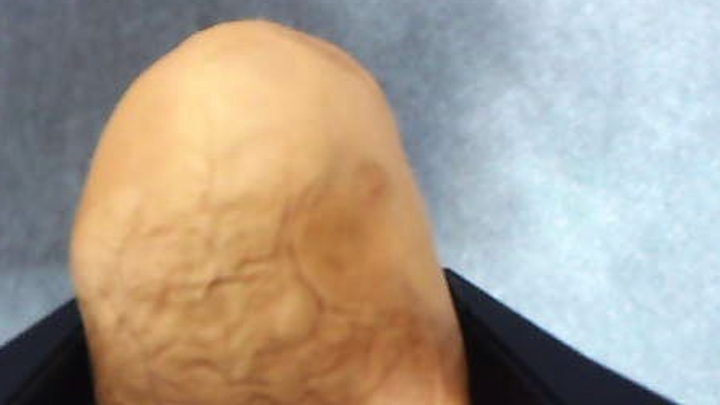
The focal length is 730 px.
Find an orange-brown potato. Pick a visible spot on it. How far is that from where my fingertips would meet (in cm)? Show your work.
Where the fingertips would meet: at (280, 295), depth ≈ 13.3 cm
Orange-brown potato: at (271, 319), depth ≈ 8.2 cm
Forward = object depth - fingertip depth = 8.2 - 13.3 = -5.1 cm
Right of the fingertips ≈ -0.1 cm
Down from the fingertips ≈ -0.7 cm
Distance = √(forward² + right² + down²) = √((-5.1)² + (-0.1)² + (-0.7)²) = 5.1 cm
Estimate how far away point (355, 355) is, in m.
0.084
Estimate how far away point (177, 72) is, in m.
0.097
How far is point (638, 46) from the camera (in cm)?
15.2
